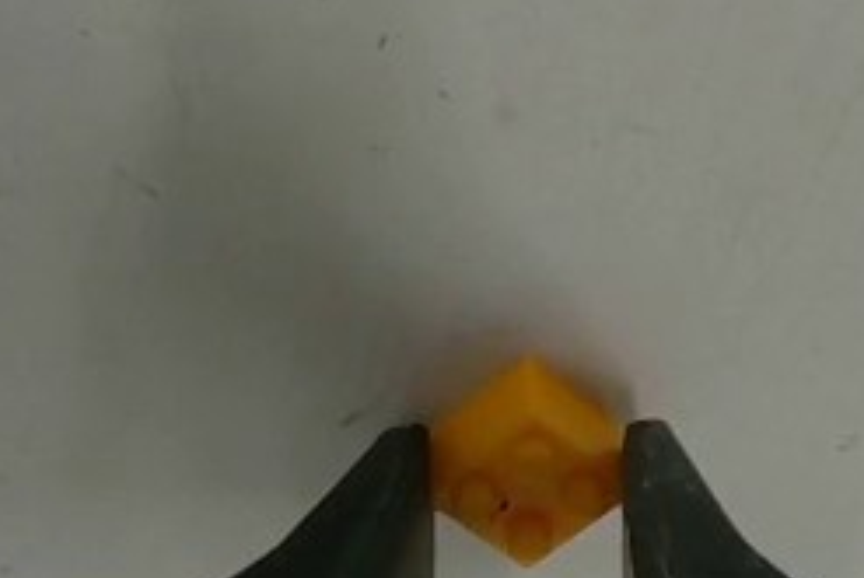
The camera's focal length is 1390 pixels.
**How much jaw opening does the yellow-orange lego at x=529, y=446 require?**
19 mm

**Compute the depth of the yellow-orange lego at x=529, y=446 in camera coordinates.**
141 mm

